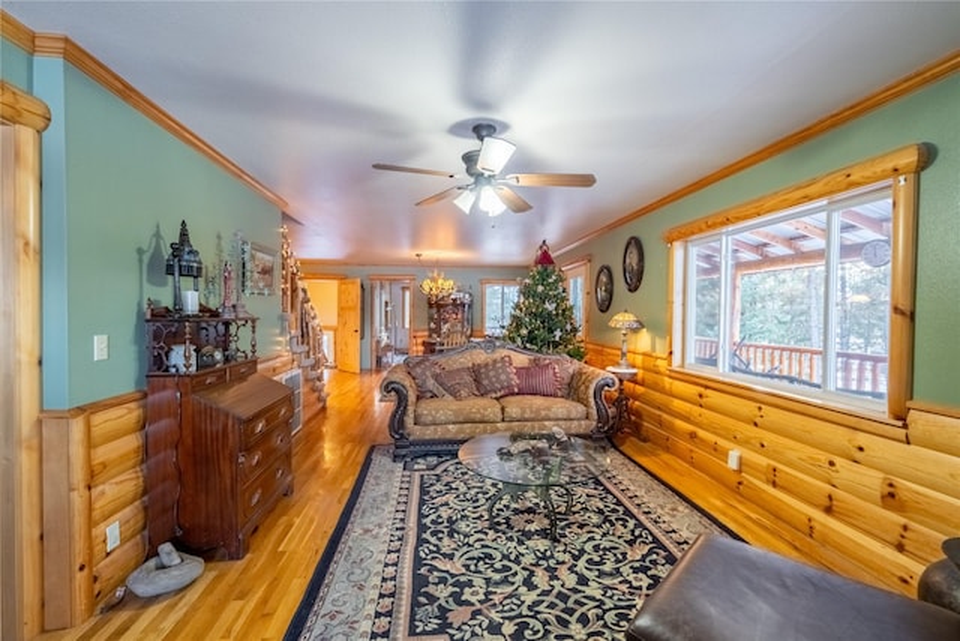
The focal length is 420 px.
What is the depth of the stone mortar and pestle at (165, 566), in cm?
207.0
